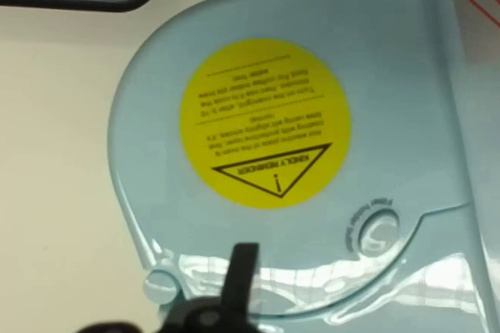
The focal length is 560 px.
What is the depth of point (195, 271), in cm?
22.9
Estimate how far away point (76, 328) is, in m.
0.49
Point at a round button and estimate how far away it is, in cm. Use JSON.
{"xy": [379, 229], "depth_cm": 21.4}
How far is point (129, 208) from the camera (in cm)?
22.4
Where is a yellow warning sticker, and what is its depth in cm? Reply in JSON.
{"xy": [264, 114], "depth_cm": 20.4}
